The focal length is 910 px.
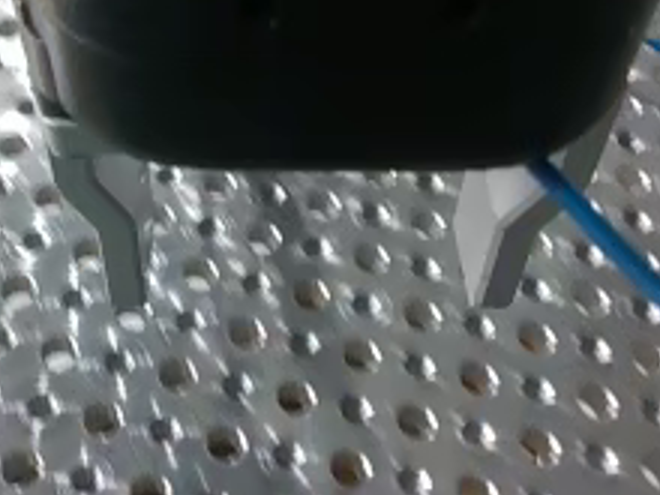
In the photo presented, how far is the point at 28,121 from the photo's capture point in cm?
24.7

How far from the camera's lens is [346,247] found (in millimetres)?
240

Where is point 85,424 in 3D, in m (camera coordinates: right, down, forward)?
(-0.055, 0.040, 0.203)

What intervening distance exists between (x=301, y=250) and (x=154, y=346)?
4.7 centimetres

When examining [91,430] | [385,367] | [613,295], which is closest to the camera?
[91,430]

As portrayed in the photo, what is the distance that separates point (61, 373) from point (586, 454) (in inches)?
4.86

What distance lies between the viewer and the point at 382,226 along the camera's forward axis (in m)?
0.246

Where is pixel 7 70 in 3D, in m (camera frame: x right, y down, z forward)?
(-0.093, -0.051, 0.256)

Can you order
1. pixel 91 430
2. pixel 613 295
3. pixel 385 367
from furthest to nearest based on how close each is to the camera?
1. pixel 613 295
2. pixel 385 367
3. pixel 91 430

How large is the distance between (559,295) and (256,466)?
0.092 metres

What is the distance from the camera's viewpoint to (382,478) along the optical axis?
207 millimetres

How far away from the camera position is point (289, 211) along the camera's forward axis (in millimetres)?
244

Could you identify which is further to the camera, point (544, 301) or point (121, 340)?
point (544, 301)

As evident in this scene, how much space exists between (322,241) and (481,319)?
0.045 metres

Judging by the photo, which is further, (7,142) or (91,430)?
(7,142)

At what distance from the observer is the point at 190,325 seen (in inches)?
8.68

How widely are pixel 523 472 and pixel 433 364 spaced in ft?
0.104

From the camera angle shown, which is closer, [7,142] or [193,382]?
[193,382]

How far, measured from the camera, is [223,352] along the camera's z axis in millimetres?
218

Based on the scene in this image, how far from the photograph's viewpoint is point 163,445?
203 mm

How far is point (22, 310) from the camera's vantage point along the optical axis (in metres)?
0.215

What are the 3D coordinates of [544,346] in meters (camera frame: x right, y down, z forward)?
(0.054, 0.025, 0.236)

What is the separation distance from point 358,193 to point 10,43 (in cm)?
11.2
